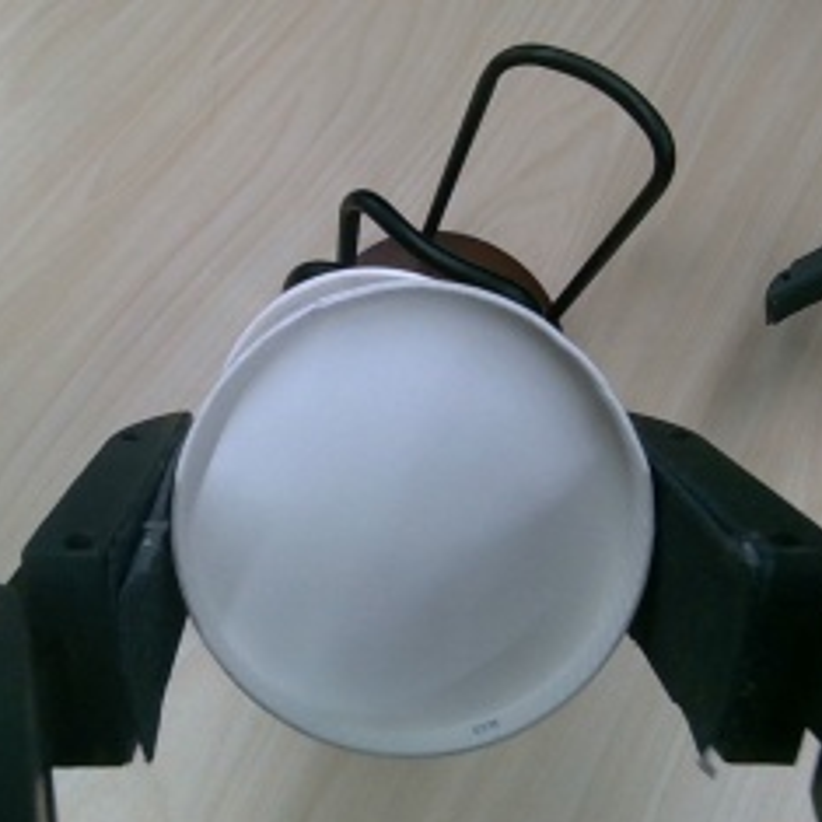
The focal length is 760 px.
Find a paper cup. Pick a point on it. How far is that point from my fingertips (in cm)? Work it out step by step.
Where the fingertips would meet: pixel (390, 470), depth ≈ 11.4 cm
Paper cup: pixel (414, 512), depth ≈ 8.4 cm
Forward = object depth − fingertip depth = 8.4 − 11.4 = -3.0 cm
Right of the fingertips ≈ 0.0 cm
Down from the fingertips ≈ 0.3 cm
Distance = √(forward² + right² + down²) = √((-3.0)² + 0.0² + 0.3²) = 3.0 cm
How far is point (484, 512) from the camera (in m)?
0.09
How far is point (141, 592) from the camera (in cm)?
7.6
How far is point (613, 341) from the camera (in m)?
0.34
